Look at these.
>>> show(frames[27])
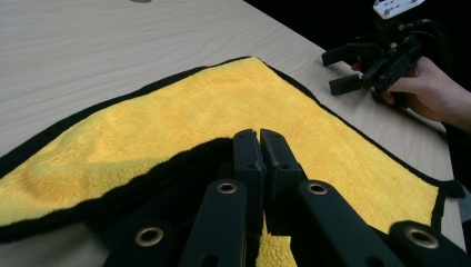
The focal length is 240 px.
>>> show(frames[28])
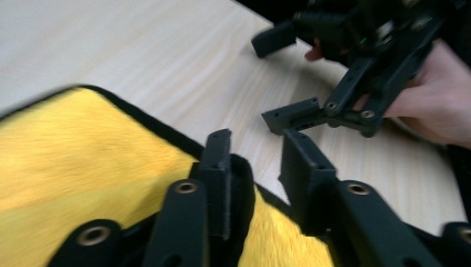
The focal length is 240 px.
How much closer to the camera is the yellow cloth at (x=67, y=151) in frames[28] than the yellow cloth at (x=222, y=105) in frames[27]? 12.8 cm
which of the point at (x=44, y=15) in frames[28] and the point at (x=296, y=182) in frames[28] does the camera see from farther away the point at (x=44, y=15) in frames[28]
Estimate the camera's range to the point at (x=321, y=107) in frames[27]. about 32.3 cm
